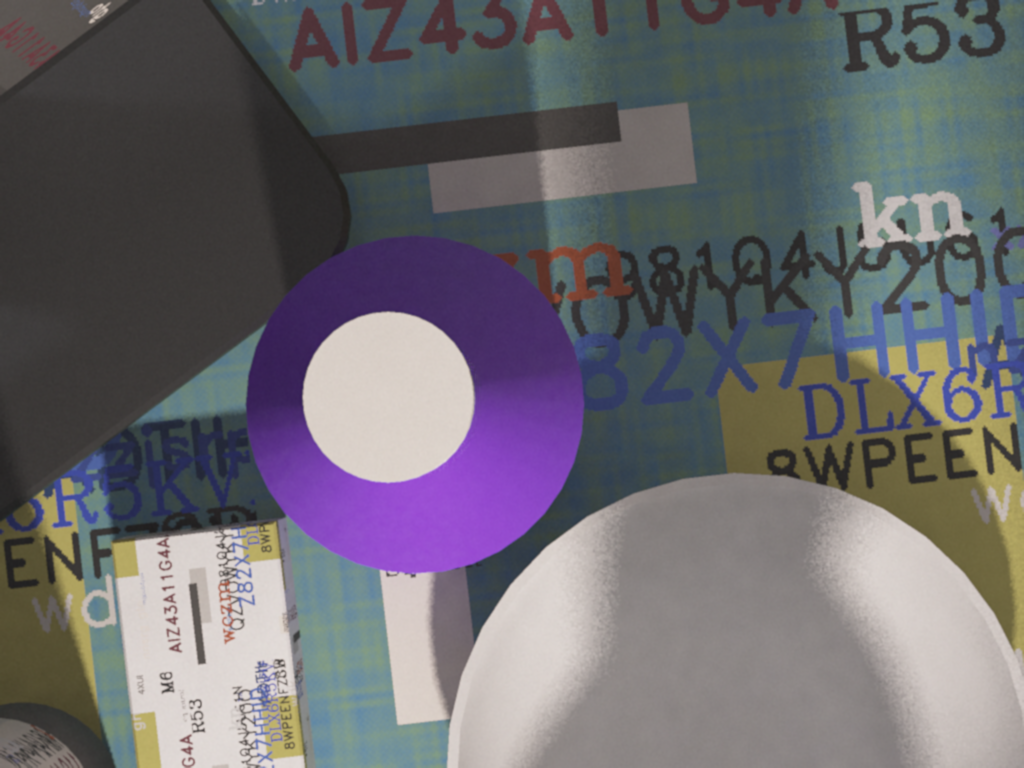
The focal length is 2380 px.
**how far away is the bottle at 414,404 from the camera in this shot
Reply in plain English.**
The bottle at 414,404 sits 419 mm from the camera.

**How far does the point at 212,542 lie from the point of view of this shot? Reply in plain English.**
Measured from the camera, the point at 212,542 is 686 mm away.

**Estimate how far from the lens the point at 842,720 is. Reply in plain English.**
Looking through the camera, the point at 842,720 is about 714 mm away.

**Would you say the point at 205,428 sits under 900 mm away from the camera? True or false?**
True.

